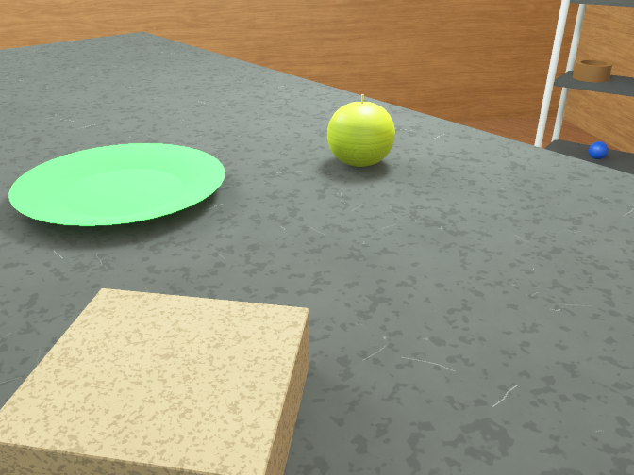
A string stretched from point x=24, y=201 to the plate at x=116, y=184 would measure 0.103 m.
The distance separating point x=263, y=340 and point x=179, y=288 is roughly 0.160 m.
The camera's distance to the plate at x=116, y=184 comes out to 0.670 m.
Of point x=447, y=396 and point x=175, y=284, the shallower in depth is point x=447, y=396.
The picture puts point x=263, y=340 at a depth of 0.353 m.
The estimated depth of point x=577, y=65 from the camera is 1.906 m.
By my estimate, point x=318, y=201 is 0.643 m from the camera.
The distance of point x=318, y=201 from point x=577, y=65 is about 1.580 m.
